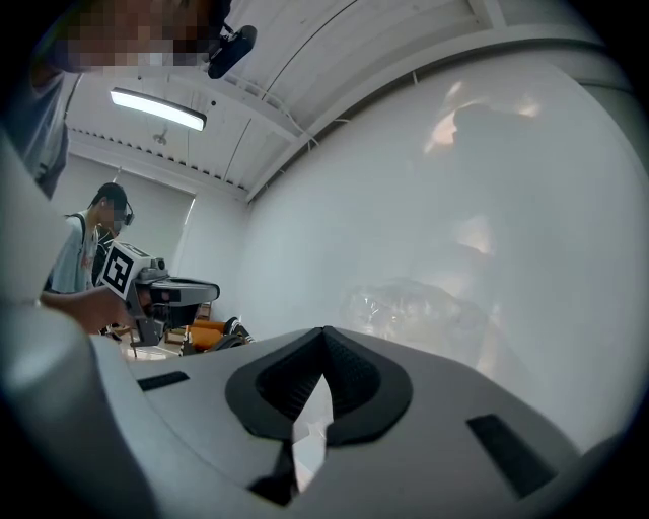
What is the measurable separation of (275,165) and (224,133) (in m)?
0.735

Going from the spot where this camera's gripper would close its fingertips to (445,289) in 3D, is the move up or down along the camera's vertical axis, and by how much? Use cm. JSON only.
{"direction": "down", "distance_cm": 5.5}

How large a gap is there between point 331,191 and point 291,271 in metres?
0.632

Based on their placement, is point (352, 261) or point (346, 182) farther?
point (346, 182)

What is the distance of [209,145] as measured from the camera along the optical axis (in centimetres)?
141.8

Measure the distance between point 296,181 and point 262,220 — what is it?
0.772 meters

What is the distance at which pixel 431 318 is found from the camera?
0.425 meters

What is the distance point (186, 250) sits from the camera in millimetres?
1879

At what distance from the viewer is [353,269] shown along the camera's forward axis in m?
0.714

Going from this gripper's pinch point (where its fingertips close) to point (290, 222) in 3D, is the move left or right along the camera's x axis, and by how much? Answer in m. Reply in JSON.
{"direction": "left", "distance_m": 0.307}

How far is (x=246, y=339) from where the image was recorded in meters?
1.353

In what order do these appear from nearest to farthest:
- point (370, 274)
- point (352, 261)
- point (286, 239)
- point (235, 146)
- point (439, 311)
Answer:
point (439, 311) → point (370, 274) → point (352, 261) → point (286, 239) → point (235, 146)

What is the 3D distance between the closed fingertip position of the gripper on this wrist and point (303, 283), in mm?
878

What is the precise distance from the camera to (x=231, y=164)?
71.42 inches

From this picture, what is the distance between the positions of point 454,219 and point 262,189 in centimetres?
271.2

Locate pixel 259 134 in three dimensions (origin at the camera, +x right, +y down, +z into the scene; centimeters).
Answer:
(-73.8, -133.4, 133.4)

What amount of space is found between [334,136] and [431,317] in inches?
58.69

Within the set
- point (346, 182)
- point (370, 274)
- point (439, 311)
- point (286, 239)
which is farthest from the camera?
point (286, 239)

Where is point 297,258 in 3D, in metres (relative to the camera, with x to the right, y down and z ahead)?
(-0.207, 0.021, 1.081)

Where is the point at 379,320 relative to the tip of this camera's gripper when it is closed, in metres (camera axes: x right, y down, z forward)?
(0.216, 0.202, 0.450)

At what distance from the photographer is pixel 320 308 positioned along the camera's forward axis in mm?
806

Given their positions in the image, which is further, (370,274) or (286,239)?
(286,239)

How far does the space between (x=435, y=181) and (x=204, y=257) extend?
2848 millimetres

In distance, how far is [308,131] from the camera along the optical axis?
44.08 inches

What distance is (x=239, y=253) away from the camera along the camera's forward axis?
241.1 cm

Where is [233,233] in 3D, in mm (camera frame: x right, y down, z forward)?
(-1582, -382, 2366)

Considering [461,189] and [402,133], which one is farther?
[402,133]
